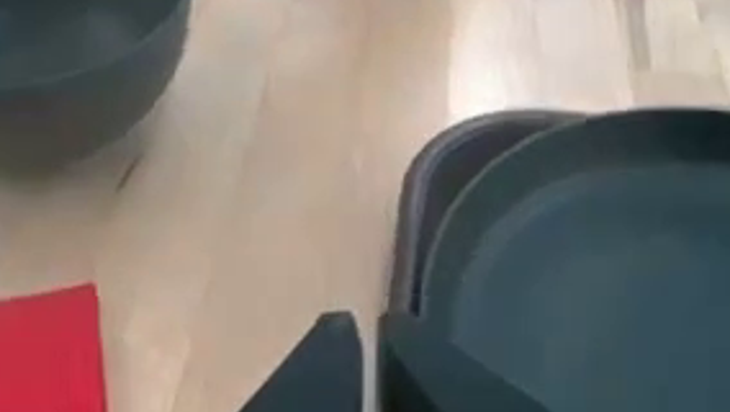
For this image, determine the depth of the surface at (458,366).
3.5 inches
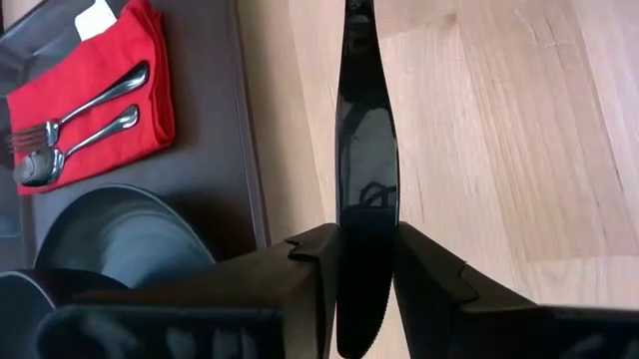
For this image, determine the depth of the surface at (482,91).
6.3 inches
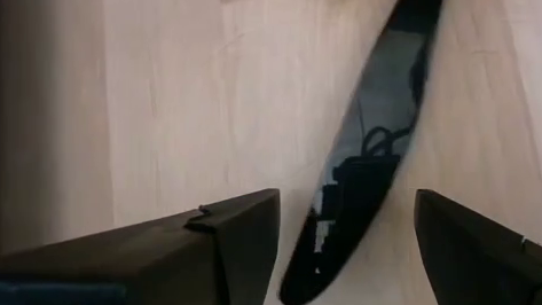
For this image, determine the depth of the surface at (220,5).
5.3 inches
